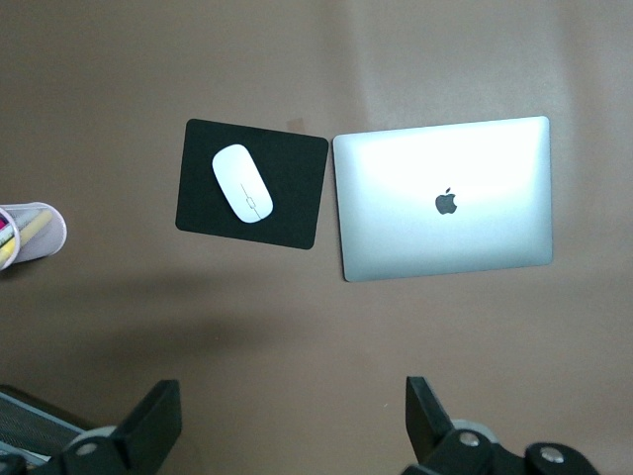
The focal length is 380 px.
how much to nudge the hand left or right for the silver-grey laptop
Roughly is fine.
Right: 18 cm
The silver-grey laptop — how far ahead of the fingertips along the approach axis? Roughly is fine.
39 cm
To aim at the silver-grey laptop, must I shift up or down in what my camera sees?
Up
